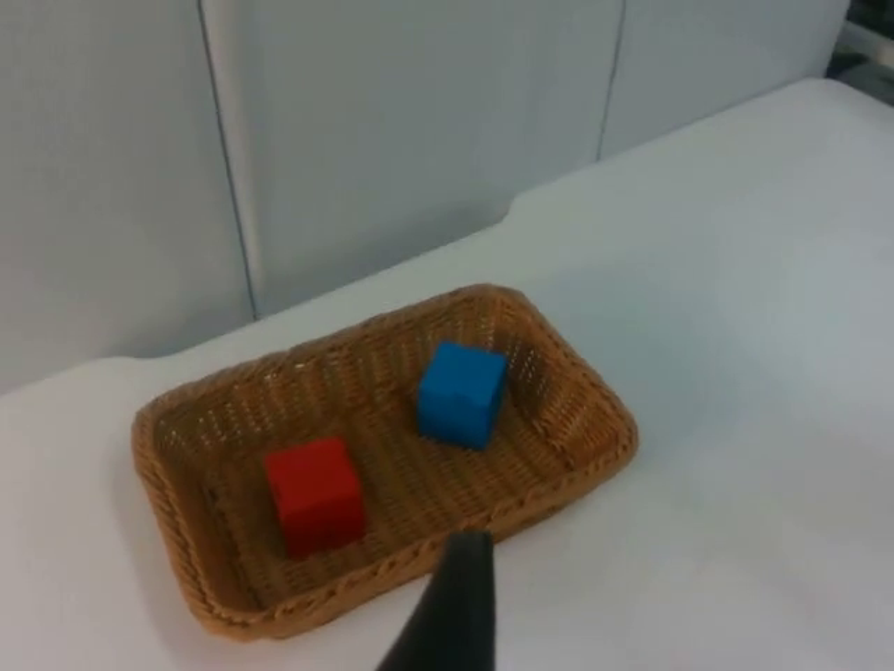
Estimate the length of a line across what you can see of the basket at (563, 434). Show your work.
Actual size ≈ 29.3 cm
Edge pixels: (164, 539), (594, 371)
Apparent size = √((594 - 164)² + (539 - 371)²) = 462 px
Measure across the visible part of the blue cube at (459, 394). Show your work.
Actual size ≈ 6.8 cm
Edge pixels: (447, 440), (472, 347)
Apparent size = √((472 - 447)² + (440 - 347)²) = 96 px
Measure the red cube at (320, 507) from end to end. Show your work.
Actual size ≈ 6.7 cm
Edge pixels: (304, 445), (332, 549)
Apparent size = √((332 - 304)² + (549 - 445)²) = 108 px
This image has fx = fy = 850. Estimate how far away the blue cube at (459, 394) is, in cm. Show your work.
Depth = focal length · actual size / apparent size = 850 · 6.8 / 96 = 60.2 cm
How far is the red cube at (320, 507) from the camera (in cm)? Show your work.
Depth = focal length · actual size / apparent size = 850 · 6.7 / 108 = 52.7 cm
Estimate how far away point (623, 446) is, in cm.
54.5
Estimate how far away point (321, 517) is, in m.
0.516
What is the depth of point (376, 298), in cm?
73.9
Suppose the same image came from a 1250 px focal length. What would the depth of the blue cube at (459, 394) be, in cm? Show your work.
Depth = focal length · actual size / apparent size = 1250 · 6.8 / 96 = 88.5 cm
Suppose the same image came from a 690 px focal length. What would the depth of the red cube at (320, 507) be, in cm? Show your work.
Depth = focal length · actual size / apparent size = 690 · 6.7 / 108 = 42.8 cm
